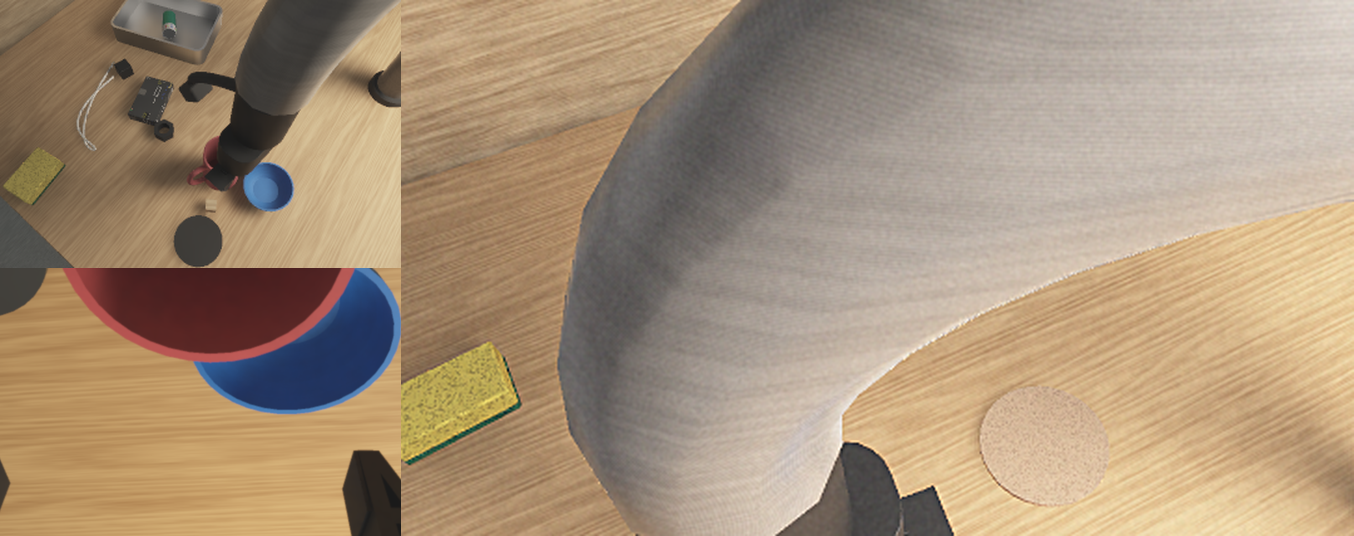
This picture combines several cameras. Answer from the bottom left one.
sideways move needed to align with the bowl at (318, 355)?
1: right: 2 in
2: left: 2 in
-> 1
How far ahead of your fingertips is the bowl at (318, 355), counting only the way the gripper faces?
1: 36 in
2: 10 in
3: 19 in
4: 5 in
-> 4
